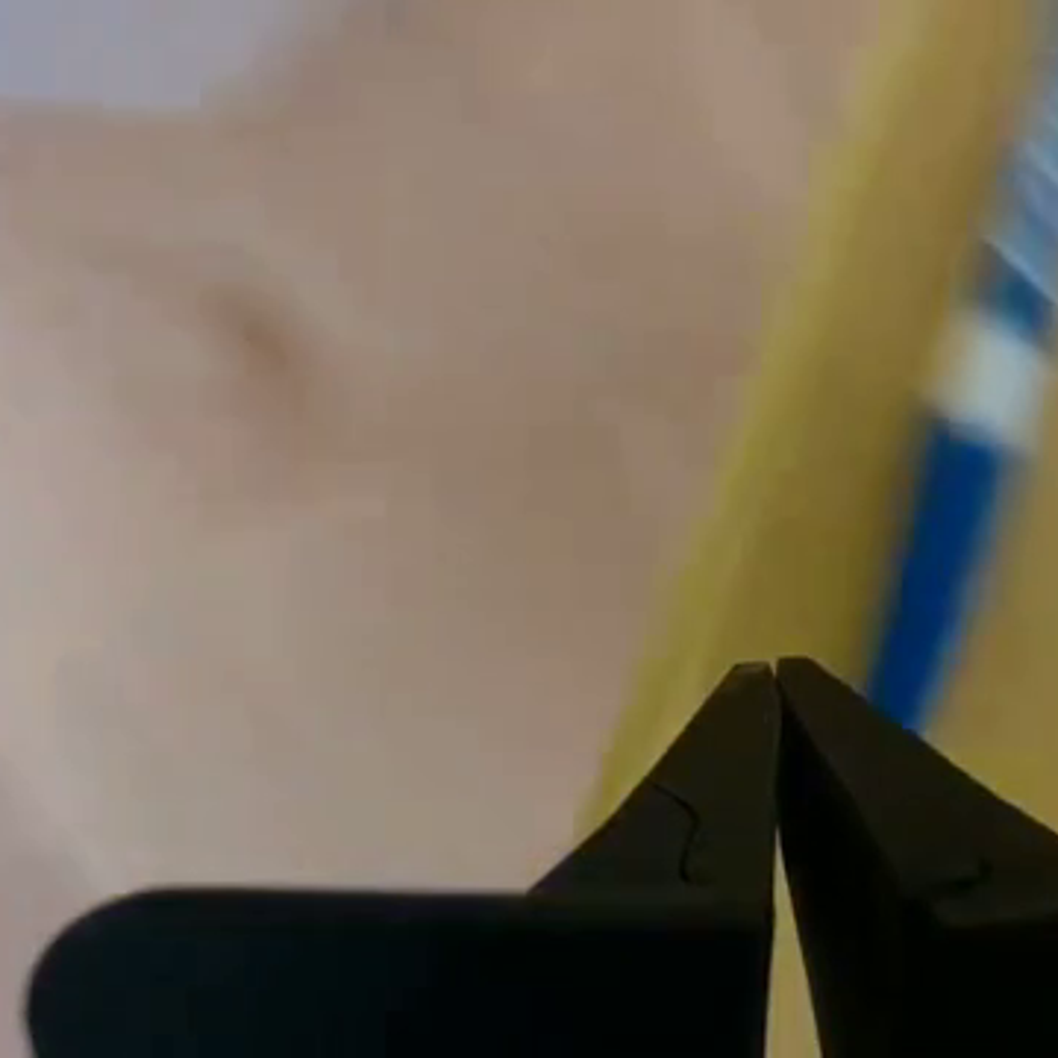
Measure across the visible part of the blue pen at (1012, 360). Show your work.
Physical size ≈ 1.4 cm
Edges: (945, 342), (1053, 372)
Size in pixels = √((1053 − 945)² + (372 − 342)²) = 112 px
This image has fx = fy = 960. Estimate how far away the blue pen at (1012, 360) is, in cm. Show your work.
Distance = focal length × physical size / size in pixels = 960 × 1.4 / 112 = 12.0 cm
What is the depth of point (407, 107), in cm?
12.4
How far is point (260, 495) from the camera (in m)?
0.136
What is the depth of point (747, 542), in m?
0.132
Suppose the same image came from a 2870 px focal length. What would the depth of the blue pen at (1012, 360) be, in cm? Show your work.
Distance = focal length × physical size / size in pixels = 2870 × 1.4 / 112 = 35.9 cm
